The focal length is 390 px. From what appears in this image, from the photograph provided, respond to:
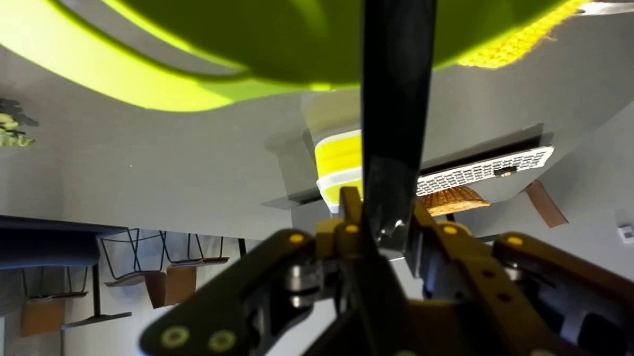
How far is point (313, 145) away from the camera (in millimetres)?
523

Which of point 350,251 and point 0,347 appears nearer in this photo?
point 350,251

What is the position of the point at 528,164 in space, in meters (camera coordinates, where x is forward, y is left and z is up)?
(0.822, -0.440, 0.028)

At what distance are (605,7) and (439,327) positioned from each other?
369 mm

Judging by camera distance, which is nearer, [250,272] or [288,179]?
[250,272]

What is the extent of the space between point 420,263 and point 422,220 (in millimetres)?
15

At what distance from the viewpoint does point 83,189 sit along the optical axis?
51.7 centimetres

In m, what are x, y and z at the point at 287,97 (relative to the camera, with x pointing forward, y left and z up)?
(0.382, 0.029, 0.079)

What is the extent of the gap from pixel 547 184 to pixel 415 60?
3236 mm

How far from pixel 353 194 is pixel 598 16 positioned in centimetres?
33.6

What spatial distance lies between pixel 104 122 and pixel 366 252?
33.7cm

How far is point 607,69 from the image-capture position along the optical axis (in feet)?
1.53

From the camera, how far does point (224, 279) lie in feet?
0.33

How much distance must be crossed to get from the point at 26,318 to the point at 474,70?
12.444ft

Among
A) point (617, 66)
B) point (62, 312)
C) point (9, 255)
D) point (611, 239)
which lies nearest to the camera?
point (617, 66)

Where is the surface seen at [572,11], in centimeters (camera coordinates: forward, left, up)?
(29.8, -19.3, 12.6)

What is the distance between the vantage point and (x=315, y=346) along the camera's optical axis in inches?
3.28

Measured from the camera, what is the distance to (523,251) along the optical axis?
0.383ft

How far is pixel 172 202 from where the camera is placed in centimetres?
65.7

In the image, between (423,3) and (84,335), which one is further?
(84,335)

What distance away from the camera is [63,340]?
11.365ft

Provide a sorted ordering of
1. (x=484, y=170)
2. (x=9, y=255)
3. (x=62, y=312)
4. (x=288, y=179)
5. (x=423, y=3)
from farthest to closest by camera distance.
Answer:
1. (x=62, y=312)
2. (x=9, y=255)
3. (x=484, y=170)
4. (x=288, y=179)
5. (x=423, y=3)

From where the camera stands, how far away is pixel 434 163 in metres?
0.74
